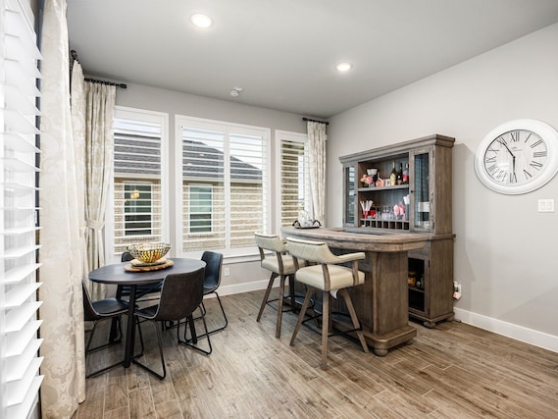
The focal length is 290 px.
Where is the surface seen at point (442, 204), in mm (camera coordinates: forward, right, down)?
(3185, 1840, -55)

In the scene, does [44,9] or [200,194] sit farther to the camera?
[200,194]

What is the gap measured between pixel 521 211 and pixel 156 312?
11.3 ft

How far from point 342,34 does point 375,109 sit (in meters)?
1.86

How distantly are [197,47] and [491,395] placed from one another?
3.84m

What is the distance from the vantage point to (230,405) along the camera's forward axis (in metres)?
1.92

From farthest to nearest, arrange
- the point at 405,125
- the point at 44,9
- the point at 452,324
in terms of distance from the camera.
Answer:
the point at 405,125 → the point at 452,324 → the point at 44,9

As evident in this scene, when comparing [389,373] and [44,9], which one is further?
[389,373]

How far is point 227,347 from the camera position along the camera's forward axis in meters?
2.70

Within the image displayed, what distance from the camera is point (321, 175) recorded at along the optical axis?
5.12 metres

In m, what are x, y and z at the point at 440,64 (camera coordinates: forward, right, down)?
(3.24, 1.85, -1.66)

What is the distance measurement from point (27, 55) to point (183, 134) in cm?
261

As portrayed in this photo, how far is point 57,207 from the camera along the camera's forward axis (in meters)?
1.76

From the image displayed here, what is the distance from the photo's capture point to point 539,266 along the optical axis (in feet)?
8.58

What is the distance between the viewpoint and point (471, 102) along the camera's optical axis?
10.3ft

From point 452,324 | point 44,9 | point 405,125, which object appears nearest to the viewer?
point 44,9

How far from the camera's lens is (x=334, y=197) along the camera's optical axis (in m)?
5.18

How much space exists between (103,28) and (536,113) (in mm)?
4066

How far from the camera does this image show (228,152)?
4397mm

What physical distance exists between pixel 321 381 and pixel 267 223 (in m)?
2.83

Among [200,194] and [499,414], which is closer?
[499,414]

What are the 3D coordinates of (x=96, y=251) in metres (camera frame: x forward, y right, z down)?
(3.39, -2.11, 0.49)

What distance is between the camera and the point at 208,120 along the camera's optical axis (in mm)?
4247
